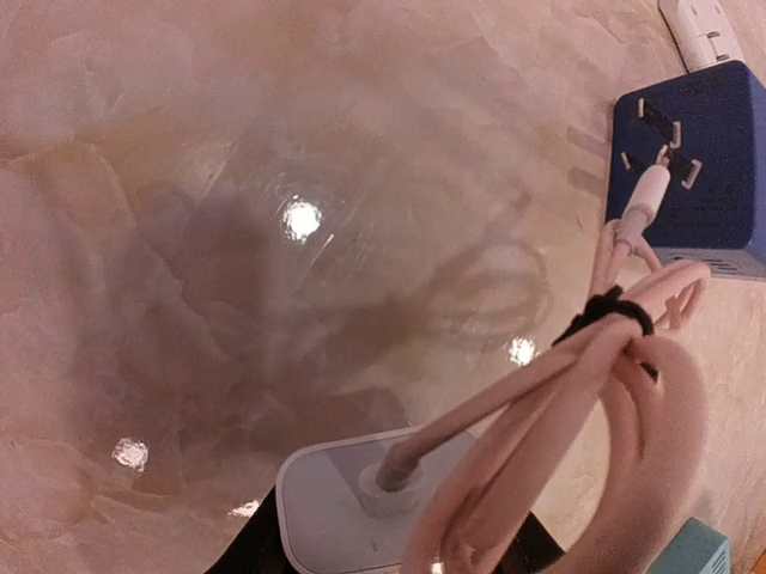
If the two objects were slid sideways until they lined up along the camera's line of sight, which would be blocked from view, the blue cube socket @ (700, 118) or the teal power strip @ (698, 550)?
the teal power strip
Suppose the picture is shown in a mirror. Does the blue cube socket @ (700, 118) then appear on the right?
no
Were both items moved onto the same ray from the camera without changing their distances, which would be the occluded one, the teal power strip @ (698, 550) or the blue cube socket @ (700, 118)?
the teal power strip
